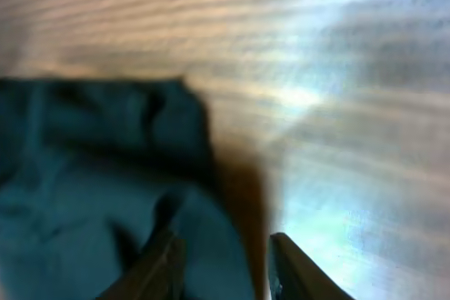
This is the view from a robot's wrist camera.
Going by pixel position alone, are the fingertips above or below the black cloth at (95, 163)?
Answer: Below
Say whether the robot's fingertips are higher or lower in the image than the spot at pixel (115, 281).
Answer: Higher
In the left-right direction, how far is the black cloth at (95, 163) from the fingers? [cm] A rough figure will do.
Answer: Left 7 centimetres
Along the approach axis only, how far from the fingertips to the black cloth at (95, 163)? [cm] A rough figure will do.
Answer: 8 centimetres
